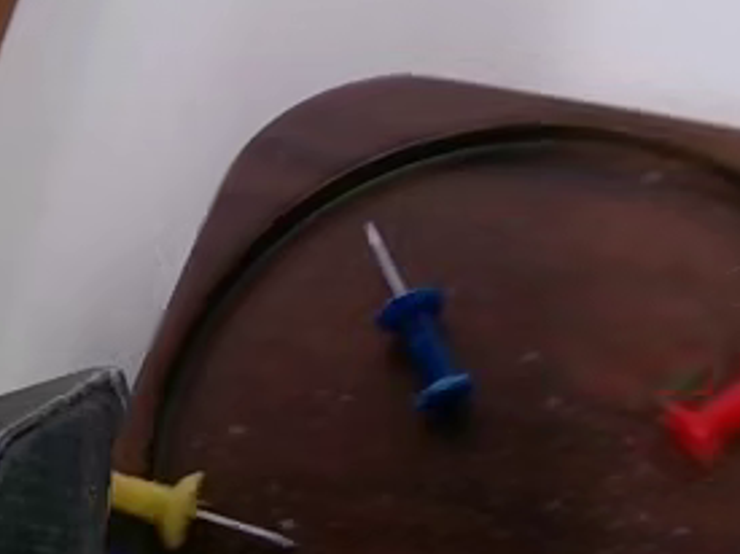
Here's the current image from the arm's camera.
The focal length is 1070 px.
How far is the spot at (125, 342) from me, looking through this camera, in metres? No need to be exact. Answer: 0.14m
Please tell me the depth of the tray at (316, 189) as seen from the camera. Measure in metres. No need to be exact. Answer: 0.14m
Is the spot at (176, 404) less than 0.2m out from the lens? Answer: yes
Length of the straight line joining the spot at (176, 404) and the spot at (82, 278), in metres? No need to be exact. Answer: 0.03m
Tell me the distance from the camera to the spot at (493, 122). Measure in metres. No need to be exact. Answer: 0.15m
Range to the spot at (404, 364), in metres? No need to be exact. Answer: 0.13m
